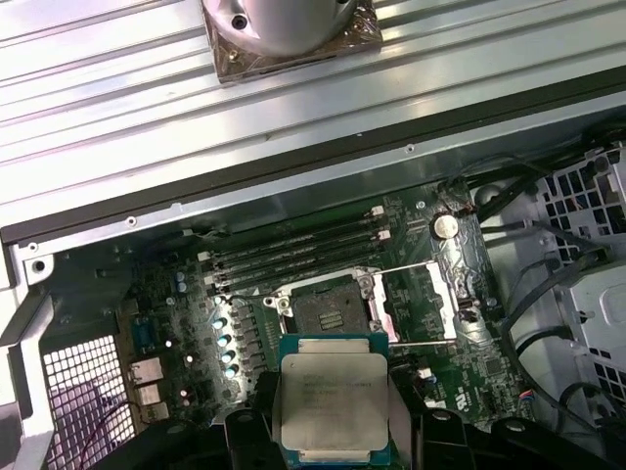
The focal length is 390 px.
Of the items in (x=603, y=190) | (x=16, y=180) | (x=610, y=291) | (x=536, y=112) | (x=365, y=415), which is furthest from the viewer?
(x=16, y=180)

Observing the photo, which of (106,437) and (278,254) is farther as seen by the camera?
(278,254)

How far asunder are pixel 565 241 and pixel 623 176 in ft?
0.265

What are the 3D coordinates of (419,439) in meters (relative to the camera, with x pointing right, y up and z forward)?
(0.030, -0.055, 0.107)

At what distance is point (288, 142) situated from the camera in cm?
36.6

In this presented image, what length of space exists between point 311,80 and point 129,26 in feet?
0.614

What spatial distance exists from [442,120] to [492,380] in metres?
0.237

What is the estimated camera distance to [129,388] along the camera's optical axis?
295 mm

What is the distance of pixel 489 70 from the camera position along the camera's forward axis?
358 millimetres

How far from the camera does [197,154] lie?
1.202 ft

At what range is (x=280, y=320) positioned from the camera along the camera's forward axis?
0.322 meters

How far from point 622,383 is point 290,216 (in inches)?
11.43

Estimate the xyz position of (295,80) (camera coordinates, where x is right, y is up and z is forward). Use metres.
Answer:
(-0.014, 0.151, 0.369)

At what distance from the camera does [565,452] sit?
0.308ft

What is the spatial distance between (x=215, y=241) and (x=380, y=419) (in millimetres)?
220

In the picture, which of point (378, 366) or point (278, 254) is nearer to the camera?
point (378, 366)

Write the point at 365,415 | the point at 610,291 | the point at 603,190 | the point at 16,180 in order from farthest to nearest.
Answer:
1. the point at 16,180
2. the point at 603,190
3. the point at 610,291
4. the point at 365,415

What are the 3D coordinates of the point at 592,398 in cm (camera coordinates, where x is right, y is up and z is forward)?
(24.3, -13.7, 33.1)

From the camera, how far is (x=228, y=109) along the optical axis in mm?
368

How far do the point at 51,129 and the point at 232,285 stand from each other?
234 millimetres

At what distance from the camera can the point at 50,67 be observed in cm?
37.1

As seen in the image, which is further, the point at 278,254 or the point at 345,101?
the point at 345,101

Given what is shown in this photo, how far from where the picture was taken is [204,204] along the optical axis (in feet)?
0.609
